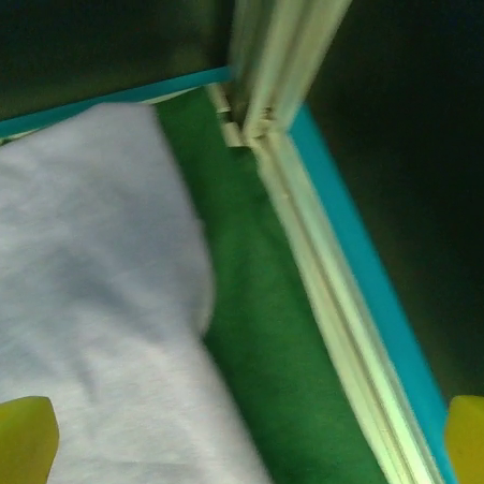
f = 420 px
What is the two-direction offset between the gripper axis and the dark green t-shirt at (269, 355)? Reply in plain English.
Go 1.0 centimeters right and 5.2 centimeters down.
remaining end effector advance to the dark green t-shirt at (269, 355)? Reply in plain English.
8.6 centimeters.
